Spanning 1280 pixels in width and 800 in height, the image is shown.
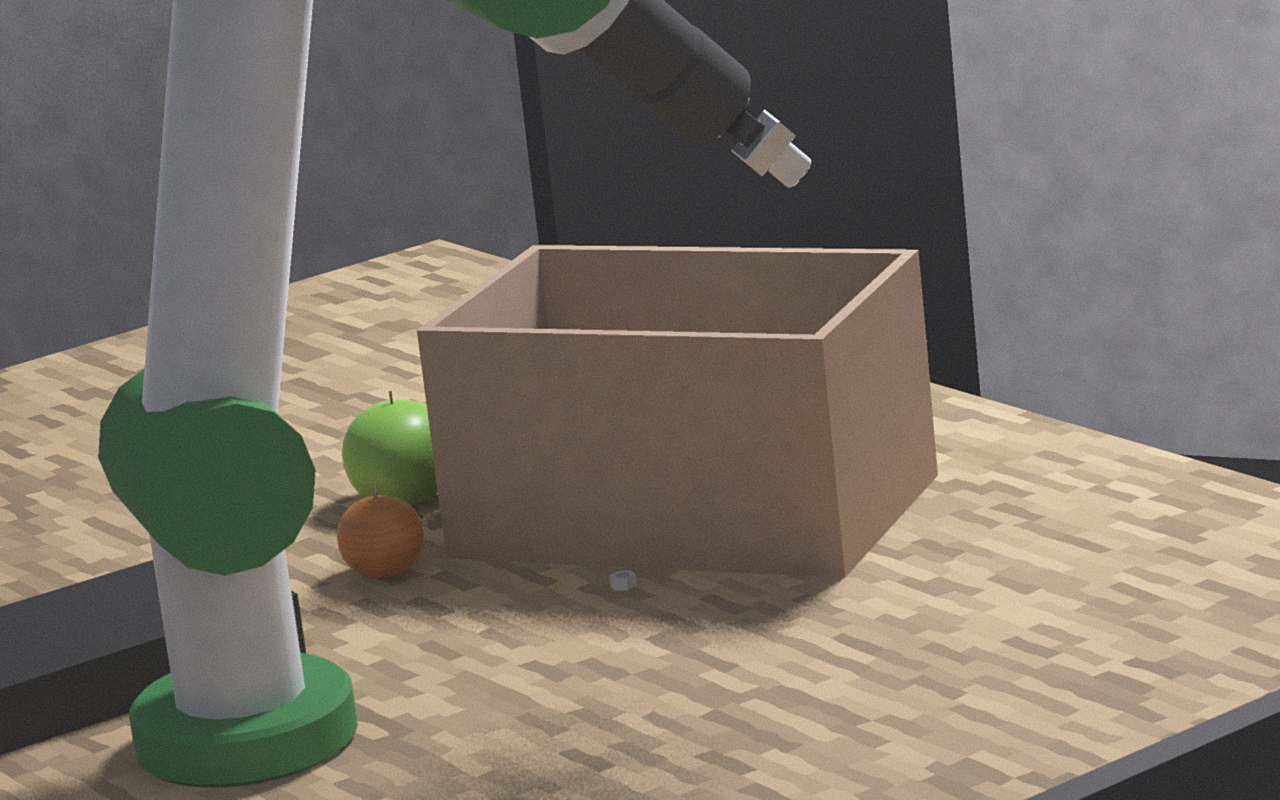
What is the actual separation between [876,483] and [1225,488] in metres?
0.248

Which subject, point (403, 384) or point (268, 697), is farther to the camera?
point (403, 384)

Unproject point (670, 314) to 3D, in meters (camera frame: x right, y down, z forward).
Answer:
(0.022, -0.062, 2.805)

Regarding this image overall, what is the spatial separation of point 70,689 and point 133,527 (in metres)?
0.384

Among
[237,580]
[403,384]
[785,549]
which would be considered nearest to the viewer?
[237,580]

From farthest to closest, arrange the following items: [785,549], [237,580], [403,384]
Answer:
1. [403,384]
2. [785,549]
3. [237,580]

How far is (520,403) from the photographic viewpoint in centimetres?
265.4

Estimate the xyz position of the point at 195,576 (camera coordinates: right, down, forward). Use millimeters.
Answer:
(-273, 108, 2361)

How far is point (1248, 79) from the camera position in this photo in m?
4.867

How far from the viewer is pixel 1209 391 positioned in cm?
503.3

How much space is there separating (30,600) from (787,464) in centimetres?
51.9

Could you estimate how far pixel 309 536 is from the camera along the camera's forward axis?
2.794 metres

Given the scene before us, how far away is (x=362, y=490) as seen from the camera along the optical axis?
9.229ft

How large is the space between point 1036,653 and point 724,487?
27.9 cm

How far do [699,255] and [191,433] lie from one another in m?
0.578

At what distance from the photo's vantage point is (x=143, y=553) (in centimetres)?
279.8

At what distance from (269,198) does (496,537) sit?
18.15 inches

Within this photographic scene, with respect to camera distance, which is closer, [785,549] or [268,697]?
[268,697]

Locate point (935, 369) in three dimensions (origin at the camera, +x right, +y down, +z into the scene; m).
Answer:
(0.319, -0.033, 4.155)

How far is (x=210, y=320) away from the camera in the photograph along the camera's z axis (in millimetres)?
2317

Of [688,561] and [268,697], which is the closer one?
[268,697]

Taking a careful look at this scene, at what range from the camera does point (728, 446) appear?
2.602 meters

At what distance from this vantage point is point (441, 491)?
8.867ft
